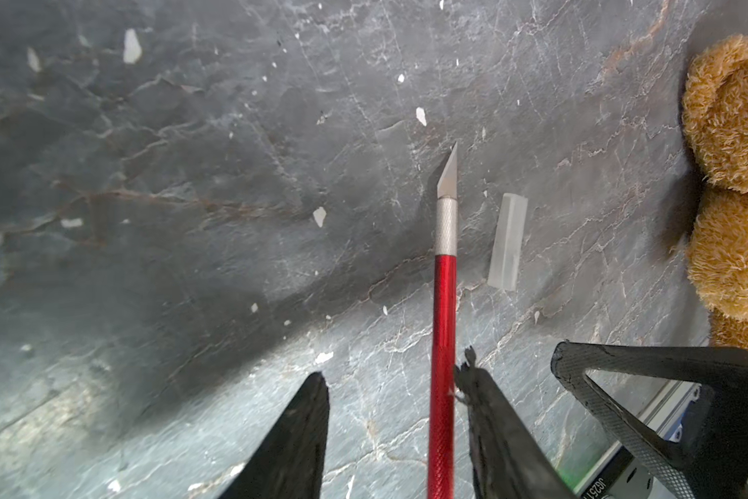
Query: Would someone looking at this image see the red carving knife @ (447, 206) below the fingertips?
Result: No.
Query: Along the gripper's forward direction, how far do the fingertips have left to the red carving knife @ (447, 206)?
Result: 0.05 m forward.
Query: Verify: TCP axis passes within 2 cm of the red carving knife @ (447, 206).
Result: No
